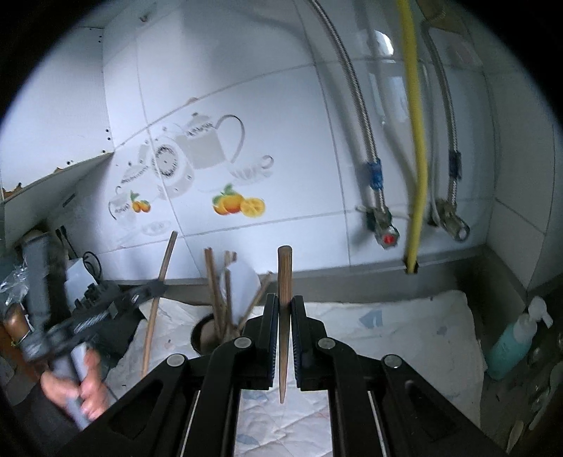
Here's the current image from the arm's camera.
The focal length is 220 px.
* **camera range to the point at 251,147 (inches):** 13.0
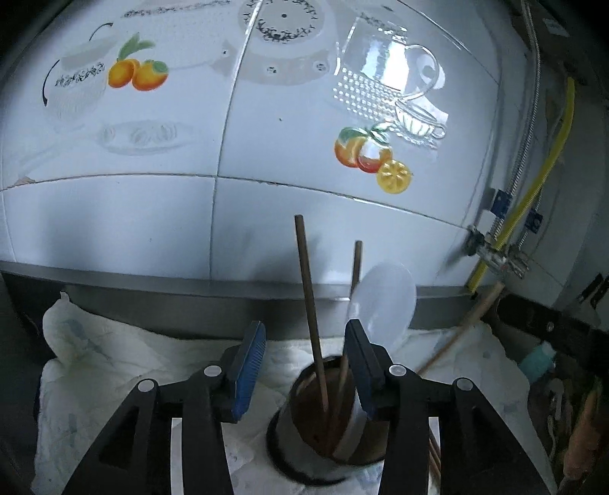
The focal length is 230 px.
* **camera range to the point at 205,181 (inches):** 7.4
